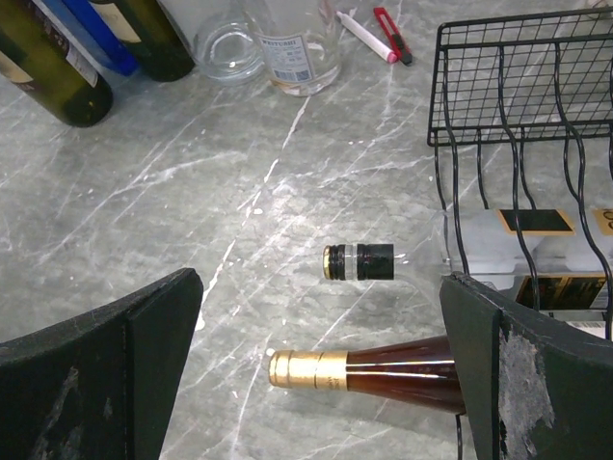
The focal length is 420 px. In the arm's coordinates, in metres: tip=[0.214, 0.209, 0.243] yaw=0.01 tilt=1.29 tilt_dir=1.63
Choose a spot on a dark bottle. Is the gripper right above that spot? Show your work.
Dark bottle: pixel (401, 371)
Going straight down, the gripper lands at: (366, 352)
Error right in the picture: about 0.025 m
Error up in the picture: about -0.015 m
Picture right, in the arm's axes = (cos(yaw), sin(yaw)) = (cos(0.01), sin(0.01)) = (1.000, 0.010)
Picture up, in the arm's axes = (-sin(yaw), cos(yaw)) = (-0.010, 1.000)
Move = error right * picture right + error up * picture up = 0.025 * (1.000, 0.010) + (-0.015) * (-0.010, 1.000) = (0.025, -0.015) m
Goal = tip + move = (0.214, 0.209) + (0.025, -0.015) = (0.239, 0.194) m
Length of the move = sqrt(0.025^2 + (-0.015)^2) = 0.029 m
Lined up (within 0.02 m)? 0.029 >= 0.02, so no
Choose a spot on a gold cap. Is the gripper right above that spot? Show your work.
Gold cap: pixel (304, 370)
Going straight down, the gripper lands at: (366, 352)
Error right in the picture: about -0.048 m
Error up in the picture: about -0.014 m
Picture right, in the arm's axes = (cos(yaw), sin(yaw)) = (cos(0.01), sin(0.01)) = (1.000, 0.010)
Picture up, in the arm's axes = (-sin(yaw), cos(yaw)) = (-0.010, 1.000)
Move = error right * picture right + error up * picture up = -0.048 * (1.000, 0.010) + (-0.014) * (-0.010, 1.000) = (-0.048, -0.014) m
Goal = tip + move = (0.214, 0.209) + (-0.048, -0.014) = (0.166, 0.195) m
Length of the move = sqrt((-0.048)^2 + (-0.014)^2) = 0.050 m
Lined up (within 0.02 m)? 0.050 >= 0.02, so no
